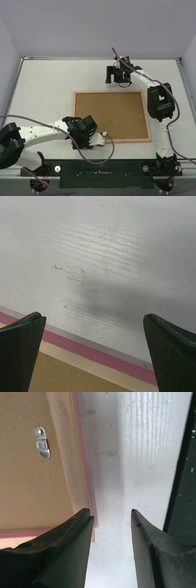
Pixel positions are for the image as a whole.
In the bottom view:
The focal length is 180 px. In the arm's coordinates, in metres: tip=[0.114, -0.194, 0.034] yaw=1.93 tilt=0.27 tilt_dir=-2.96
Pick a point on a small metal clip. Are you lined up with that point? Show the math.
Small metal clip: pixel (41, 442)
Spot straight below the gripper: (109, 492)
Error right in the picture ≈ -0.051 m
Error up in the picture ≈ 0.054 m
Picture right, in the arm's axes = (cos(yaw), sin(yaw)) = (cos(1.93), sin(1.93)) = (-0.352, 0.936)
Picture up, in the arm's axes = (-sin(yaw), cos(yaw)) = (-0.936, -0.352)
Move = error right × picture right + error up × picture up = -0.051 × (-0.352, 0.936) + 0.054 × (-0.936, -0.352) = (-0.033, -0.067) m
New position = tip + move = (0.114, -0.194) + (-0.033, -0.067) = (0.081, -0.261) m
Distance to move = √((-0.033)² + (-0.067)²) = 0.075 m
Lined up (within 0.02 m)? 0.075 ≥ 0.02, so no
